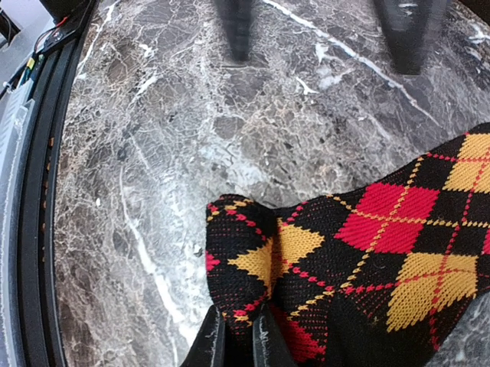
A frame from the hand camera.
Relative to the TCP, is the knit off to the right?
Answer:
yes
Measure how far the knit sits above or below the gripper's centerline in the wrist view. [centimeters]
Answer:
up by 1.8 centimetres
